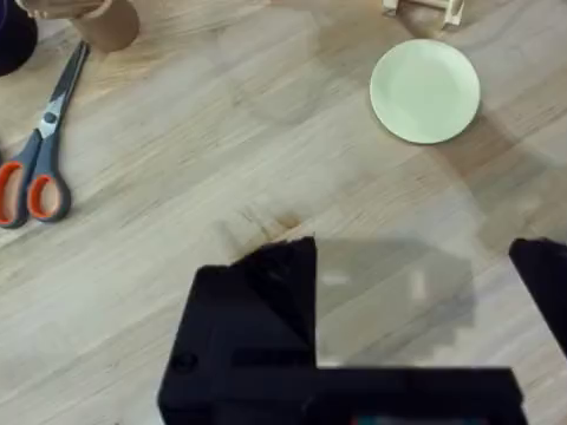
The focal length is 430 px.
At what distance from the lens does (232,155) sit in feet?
1.500

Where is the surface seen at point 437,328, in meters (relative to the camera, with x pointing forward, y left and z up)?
(0.411, -0.152, -0.114)

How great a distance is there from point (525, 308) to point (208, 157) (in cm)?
35.5

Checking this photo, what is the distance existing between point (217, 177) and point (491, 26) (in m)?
0.339

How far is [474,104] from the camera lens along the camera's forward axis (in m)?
0.434

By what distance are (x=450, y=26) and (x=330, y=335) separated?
1.162 ft

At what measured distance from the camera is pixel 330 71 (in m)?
0.463

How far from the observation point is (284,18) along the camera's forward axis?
1.565 ft

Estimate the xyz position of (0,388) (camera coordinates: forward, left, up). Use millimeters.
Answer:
(438, 273, -171)

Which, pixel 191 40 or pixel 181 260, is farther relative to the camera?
pixel 191 40

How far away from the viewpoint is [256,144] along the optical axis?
0.457 metres

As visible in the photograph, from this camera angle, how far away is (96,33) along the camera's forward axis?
45.3 cm

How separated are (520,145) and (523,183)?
0.040 m

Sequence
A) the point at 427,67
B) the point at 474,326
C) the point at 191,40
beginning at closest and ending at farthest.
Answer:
the point at 474,326, the point at 427,67, the point at 191,40

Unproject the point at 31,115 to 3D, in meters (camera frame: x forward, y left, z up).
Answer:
(0.482, 0.268, 0.104)

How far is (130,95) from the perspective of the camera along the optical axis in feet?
1.567

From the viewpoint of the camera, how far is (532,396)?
0.394 m

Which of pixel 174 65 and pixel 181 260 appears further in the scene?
pixel 174 65

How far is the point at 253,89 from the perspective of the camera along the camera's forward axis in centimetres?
46.7

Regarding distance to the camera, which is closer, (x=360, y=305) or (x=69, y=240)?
(x=360, y=305)

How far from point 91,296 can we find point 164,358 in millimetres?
97

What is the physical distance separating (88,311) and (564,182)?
50.0cm

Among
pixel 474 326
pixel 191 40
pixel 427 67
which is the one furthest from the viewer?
pixel 191 40
